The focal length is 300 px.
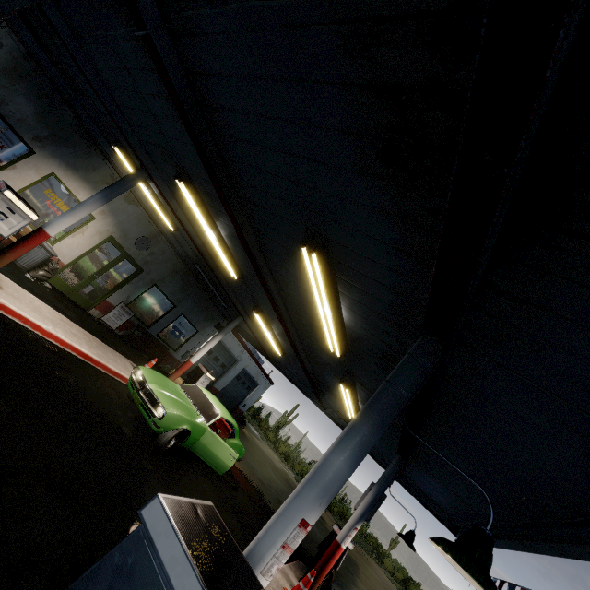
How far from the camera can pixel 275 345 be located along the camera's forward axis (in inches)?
424

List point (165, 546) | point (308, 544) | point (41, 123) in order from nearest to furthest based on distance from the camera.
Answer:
point (165, 546) → point (41, 123) → point (308, 544)

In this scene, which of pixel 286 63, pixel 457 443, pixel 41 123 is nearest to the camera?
pixel 286 63

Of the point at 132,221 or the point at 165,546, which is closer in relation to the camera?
the point at 165,546

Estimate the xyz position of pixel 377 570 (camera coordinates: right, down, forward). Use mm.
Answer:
(8670, 28917, 31000)

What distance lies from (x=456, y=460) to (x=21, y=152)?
42.7 feet

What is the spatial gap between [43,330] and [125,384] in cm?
287

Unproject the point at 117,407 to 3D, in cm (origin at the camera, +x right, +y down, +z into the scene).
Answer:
(-417, 265, 693)

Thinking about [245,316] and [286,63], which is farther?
[245,316]

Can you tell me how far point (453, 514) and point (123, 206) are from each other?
14793 mm

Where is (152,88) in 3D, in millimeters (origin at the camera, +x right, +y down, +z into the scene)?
(-2095, -3031, 4340)

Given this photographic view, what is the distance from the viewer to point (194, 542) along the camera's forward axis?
1559 millimetres

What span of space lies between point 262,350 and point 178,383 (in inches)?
192

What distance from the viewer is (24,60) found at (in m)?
7.43

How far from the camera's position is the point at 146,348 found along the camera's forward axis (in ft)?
46.0

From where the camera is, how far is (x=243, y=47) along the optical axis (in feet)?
8.27

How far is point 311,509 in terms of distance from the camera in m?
2.35

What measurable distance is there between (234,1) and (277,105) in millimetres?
746

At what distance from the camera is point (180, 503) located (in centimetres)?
175

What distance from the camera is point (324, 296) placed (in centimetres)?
436

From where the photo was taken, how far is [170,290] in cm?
1343

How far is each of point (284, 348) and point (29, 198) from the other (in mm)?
9190

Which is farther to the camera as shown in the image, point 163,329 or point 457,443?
point 163,329
